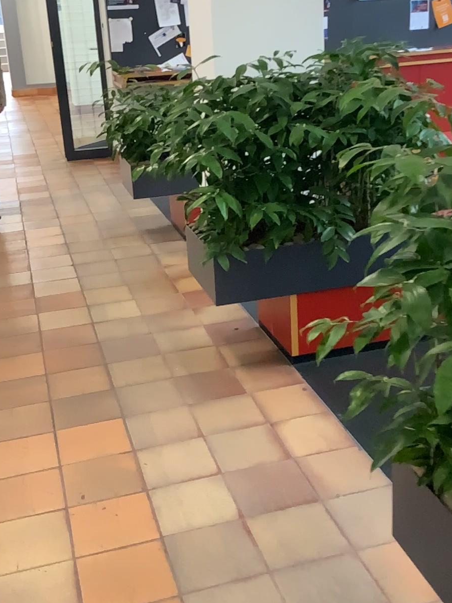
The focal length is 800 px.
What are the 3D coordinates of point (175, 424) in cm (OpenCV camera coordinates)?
(-19, 45, 300)

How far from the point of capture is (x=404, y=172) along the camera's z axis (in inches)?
54.1

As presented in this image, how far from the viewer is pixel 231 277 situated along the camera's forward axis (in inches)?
130

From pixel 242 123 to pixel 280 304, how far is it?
0.80 meters

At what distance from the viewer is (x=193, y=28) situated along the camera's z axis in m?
3.90

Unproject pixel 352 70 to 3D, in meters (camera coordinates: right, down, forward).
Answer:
(0.52, -0.95, 3.23)

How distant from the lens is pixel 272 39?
155 inches

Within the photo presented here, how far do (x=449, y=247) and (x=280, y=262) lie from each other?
2.01 metres

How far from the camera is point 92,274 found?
4606 mm

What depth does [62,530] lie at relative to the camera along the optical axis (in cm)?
245

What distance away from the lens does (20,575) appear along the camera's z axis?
89.1 inches

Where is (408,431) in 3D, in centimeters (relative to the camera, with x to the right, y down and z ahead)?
(36, 26, 161)

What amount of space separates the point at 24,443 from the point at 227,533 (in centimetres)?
92

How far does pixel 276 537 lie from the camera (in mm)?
2353

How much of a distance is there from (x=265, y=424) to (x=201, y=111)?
4.05ft

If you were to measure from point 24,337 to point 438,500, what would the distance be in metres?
2.62

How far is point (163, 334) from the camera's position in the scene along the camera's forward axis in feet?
12.4
